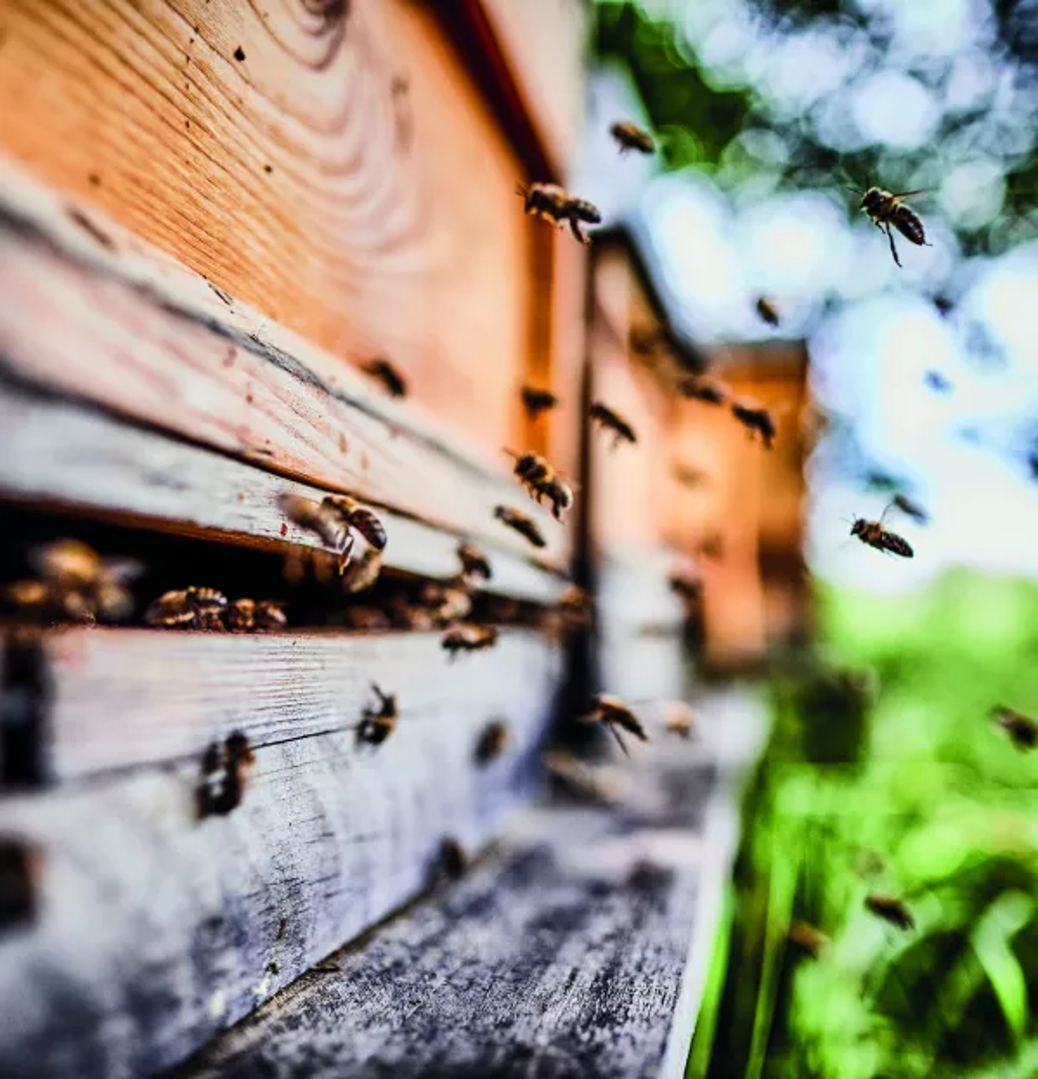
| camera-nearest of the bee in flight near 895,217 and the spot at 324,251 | spot at 324,251 |
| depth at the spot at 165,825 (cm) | 9.9 |
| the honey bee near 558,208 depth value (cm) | 17.2 |
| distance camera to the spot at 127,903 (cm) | 9.5 |
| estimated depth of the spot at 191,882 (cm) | 10.1 |
